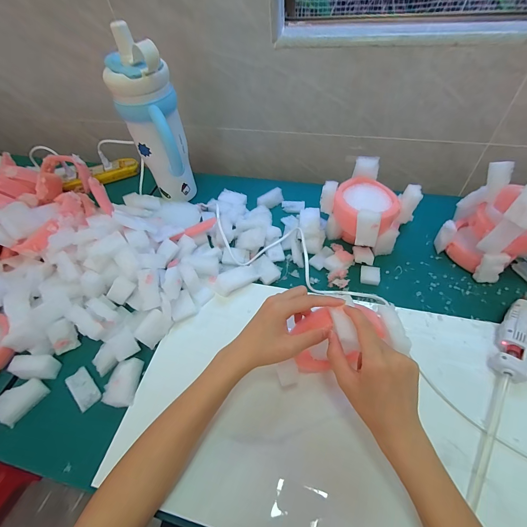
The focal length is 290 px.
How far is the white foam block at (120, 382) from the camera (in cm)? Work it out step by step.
Endpoints: (132, 357), (116, 407)
Actual span ~ 7.0 cm
Apparent span = sqrt((132 - 116)**2 + (407 - 357)**2) = 52 px
Depth = focal length * actual span / apparent span = 290 * 7.0 / 52 = 39.0 cm
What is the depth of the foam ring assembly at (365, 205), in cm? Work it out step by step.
Endpoints: (378, 158), (328, 238)
Actual span ~ 16.1 cm
Apparent span = sqrt((378 - 328)**2 + (238 - 158)**2) = 94 px
Depth = focal length * actual span / apparent span = 290 * 16.1 / 94 = 49.7 cm
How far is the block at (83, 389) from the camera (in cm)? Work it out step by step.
Endpoints: (73, 374), (92, 405)
Actual span ~ 5.0 cm
Apparent span = sqrt((92 - 73)**2 + (405 - 374)**2) = 36 px
Depth = focal length * actual span / apparent span = 290 * 5.0 / 36 = 40.3 cm
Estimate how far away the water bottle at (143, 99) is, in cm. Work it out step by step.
Endpoints: (114, 20), (188, 200)
Actual span ~ 34.5 cm
Apparent span = sqrt((188 - 114)**2 + (200 - 20)**2) = 195 px
Depth = focal length * actual span / apparent span = 290 * 34.5 / 195 = 51.3 cm
